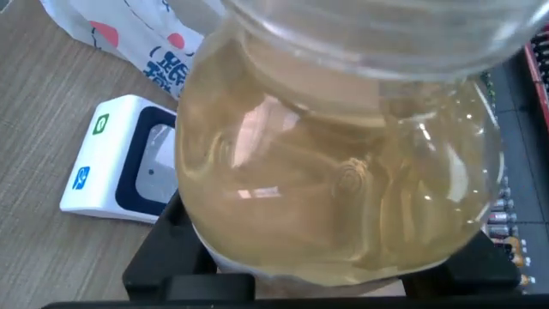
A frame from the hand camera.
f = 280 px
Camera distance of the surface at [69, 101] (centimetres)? 23.2cm
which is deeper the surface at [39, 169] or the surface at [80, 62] the surface at [80, 62]
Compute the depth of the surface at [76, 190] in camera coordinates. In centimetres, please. 20.3cm
